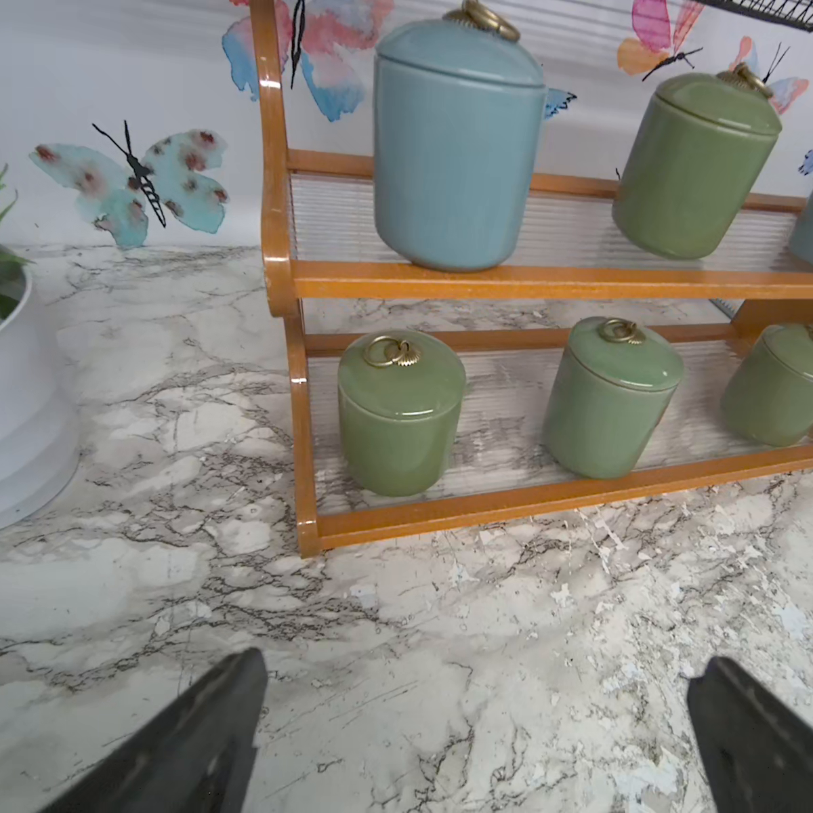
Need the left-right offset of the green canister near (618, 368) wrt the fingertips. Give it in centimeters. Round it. Close to 9 cm right.
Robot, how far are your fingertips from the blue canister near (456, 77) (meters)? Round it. approx 0.18 m
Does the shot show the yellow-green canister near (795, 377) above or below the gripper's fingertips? In the shot, the yellow-green canister near (795, 377) is above the gripper's fingertips.
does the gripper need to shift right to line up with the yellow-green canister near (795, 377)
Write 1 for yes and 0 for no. 1
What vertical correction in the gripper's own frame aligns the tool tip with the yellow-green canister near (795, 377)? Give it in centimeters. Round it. Move the gripper 5 cm down.
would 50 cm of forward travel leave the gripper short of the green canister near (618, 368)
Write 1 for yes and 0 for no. 0
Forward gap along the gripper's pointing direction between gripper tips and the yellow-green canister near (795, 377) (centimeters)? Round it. Approximately 26 cm.
